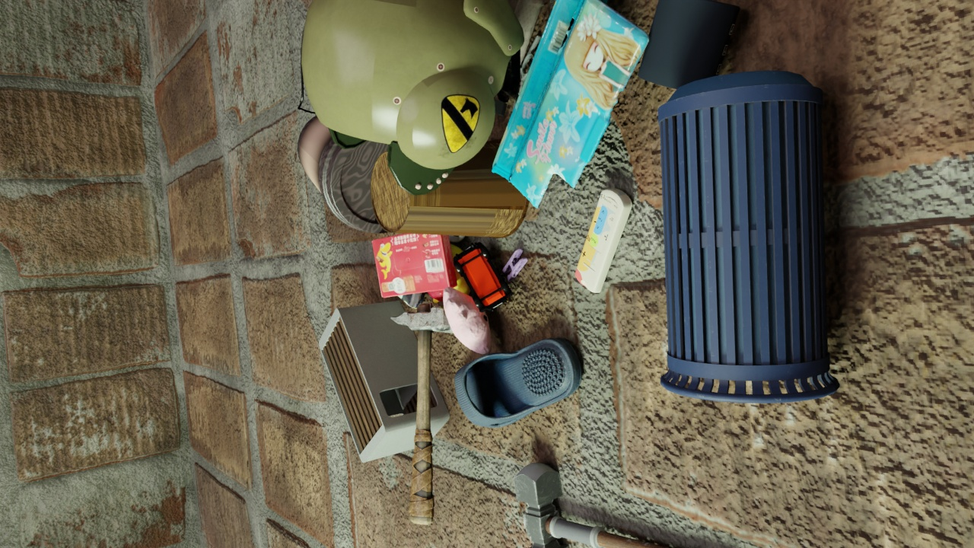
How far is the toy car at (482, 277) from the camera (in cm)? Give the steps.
Edges: (463, 249), (500, 304)
True size: about 9.0 cm
Size in the image = sqrt((500 - 463)^2 + (304 - 249)^2) = 66 px
Focal length: about 700 px
Distance from the camera = focal length * true size / size in the image = 700 * 9.0 / 66 = 95.5 cm
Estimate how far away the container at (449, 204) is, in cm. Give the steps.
Edges: (371, 201), (528, 202)
True size: about 20.1 cm
Size in the image = sqrt((528 - 371)^2 + (202 - 201)^2) = 157 px
Distance from the camera = focal length * true size / size in the image = 700 * 20.1 / 157 = 89.6 cm
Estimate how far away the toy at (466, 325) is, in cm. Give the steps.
Edges: (443, 290), (488, 351)
True size: about 10.4 cm
Size in the image = sqrt((488 - 443)^2 + (351 - 290)^2) = 76 px
Distance from the camera = focal length * true size / size in the image = 700 * 10.4 / 76 = 95.8 cm
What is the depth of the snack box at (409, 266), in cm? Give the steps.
Edges: (376, 266), (454, 266)
True size: about 11.4 cm
Size in the image = 454 - 376 = 78 px
Distance from the camera = focal length * true size / size in the image = 700 * 11.4 / 78 = 102.3 cm
